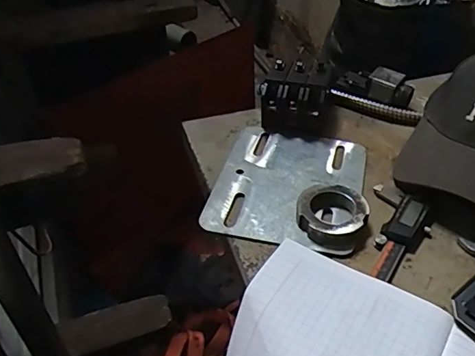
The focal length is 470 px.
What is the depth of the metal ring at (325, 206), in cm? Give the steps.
Endpoints: (296, 214), (369, 214)
Physical span: about 7.0 cm
Apparent span = 369 - 296 = 73 px
Distance = focal length * physical span / apparent span = 470 * 7.0 / 73 = 45.1 cm
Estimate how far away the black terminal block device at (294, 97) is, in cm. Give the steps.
Endpoints: (295, 59), (295, 133)
Physical span: about 9.1 cm
Apparent span = 133 - 59 = 74 px
Distance = focal length * physical span / apparent span = 470 * 9.1 / 74 = 57.8 cm
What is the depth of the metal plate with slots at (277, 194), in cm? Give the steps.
Endpoints: (219, 174), (365, 200)
Physical span: about 15.8 cm
Apparent span = sqrt((365 - 219)^2 + (200 - 174)^2) = 148 px
Distance = focal length * physical span / apparent span = 470 * 15.8 / 148 = 50.2 cm
